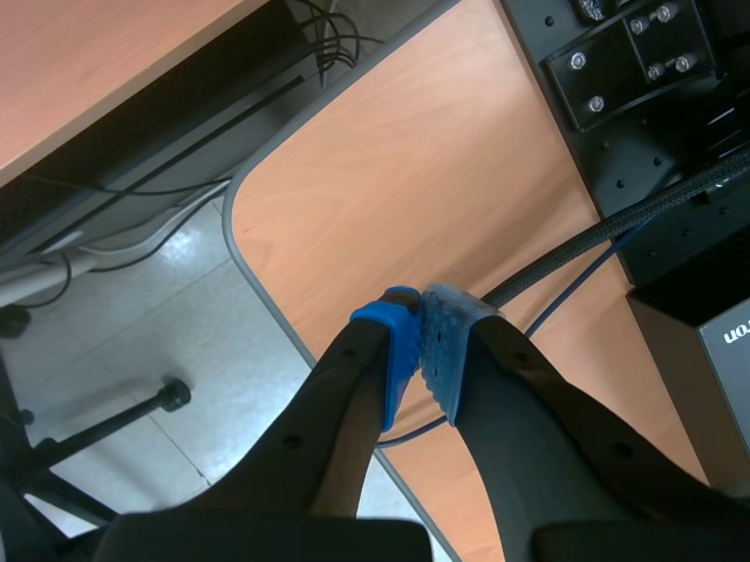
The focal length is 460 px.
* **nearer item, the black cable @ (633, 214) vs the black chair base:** The black cable.
